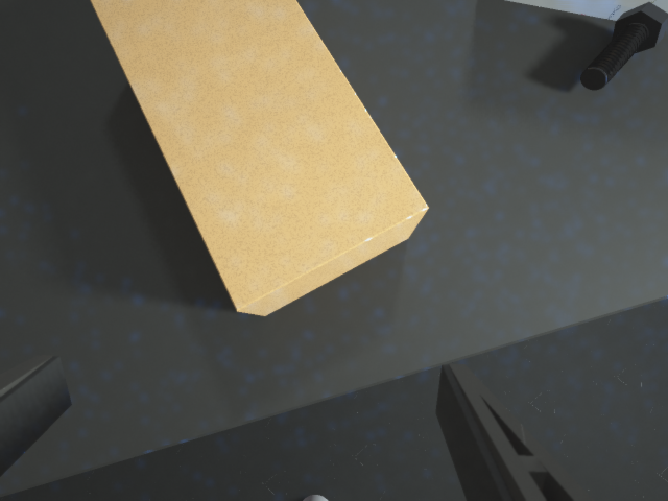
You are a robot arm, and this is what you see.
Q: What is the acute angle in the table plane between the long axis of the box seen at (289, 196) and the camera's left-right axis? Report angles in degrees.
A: 62
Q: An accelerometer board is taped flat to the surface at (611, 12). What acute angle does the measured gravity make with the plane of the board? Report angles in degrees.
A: 0
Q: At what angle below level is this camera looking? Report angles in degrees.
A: 77
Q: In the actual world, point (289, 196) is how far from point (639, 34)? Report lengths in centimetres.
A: 29.9
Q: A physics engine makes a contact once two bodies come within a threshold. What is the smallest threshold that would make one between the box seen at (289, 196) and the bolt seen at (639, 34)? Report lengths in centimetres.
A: 18.3
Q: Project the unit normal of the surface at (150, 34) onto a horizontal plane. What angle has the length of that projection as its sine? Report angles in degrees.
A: 0
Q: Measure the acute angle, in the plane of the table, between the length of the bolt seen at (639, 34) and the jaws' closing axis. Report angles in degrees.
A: 47
